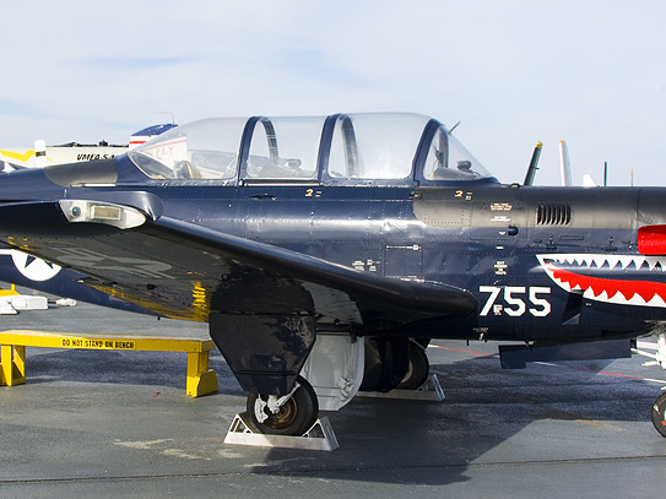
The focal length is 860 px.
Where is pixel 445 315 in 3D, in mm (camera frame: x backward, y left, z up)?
(-7146, -914, -542)

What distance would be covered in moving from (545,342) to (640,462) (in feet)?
4.16

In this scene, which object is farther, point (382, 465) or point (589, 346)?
point (589, 346)

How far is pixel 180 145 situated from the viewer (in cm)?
805

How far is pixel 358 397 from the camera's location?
9.63 m

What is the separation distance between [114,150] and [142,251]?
85.2ft

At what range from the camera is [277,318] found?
6557 millimetres

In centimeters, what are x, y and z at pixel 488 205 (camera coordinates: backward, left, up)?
(-746, -131, 37)

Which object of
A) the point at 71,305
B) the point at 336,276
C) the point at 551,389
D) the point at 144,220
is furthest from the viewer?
the point at 71,305

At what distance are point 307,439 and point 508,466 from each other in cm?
160

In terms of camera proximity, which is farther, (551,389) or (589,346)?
(551,389)

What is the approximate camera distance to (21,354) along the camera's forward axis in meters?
9.78

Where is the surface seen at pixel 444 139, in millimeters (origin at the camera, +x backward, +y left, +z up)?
(-7897, -998, 996)

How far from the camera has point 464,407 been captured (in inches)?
363

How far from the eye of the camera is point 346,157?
7753 mm

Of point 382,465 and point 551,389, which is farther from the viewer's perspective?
point 551,389

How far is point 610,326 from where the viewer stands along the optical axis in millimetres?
7481

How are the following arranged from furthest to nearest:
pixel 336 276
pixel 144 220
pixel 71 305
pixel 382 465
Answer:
pixel 71 305
pixel 382 465
pixel 336 276
pixel 144 220

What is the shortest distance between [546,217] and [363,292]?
2162 mm

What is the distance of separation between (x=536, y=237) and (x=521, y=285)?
1.37 feet

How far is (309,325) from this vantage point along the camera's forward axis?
21.5 feet

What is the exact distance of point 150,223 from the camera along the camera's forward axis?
14.3 feet

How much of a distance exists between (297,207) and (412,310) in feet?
4.95
